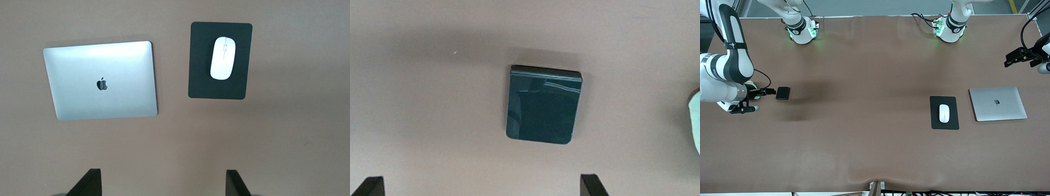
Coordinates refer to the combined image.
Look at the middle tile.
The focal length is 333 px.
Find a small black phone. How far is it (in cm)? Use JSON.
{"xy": [544, 105], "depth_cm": 34.2}
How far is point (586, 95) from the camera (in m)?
0.347
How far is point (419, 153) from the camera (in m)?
0.407
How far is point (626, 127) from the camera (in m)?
0.358
